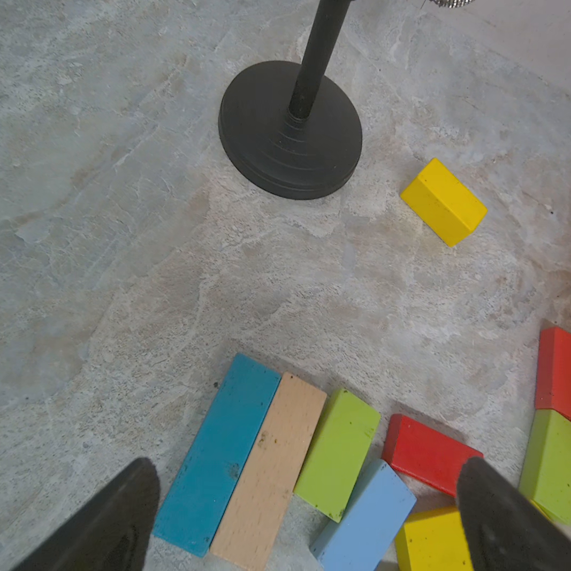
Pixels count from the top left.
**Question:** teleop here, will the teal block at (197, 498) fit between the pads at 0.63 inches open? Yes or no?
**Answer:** no

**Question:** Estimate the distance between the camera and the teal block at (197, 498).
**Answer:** I'd say 6.9 inches.

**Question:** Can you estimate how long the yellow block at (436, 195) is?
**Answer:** Best guess, 2.2 inches.

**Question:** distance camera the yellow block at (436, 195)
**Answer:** That's 10.4 inches.

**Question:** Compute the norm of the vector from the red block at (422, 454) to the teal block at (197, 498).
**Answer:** Estimated: 4.9 inches.

